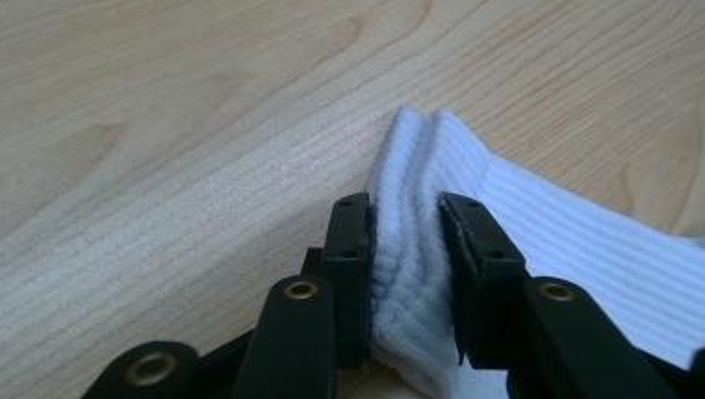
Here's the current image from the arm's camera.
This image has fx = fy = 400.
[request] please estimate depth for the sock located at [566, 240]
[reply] 0.105 metres
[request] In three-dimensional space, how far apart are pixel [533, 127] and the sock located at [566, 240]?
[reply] 0.051 metres
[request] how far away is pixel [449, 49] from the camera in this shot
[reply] 0.144 metres
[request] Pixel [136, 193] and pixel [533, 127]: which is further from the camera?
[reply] pixel [533, 127]
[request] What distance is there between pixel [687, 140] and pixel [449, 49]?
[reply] 0.100 metres
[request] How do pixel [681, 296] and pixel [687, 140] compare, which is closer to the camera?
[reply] pixel [681, 296]
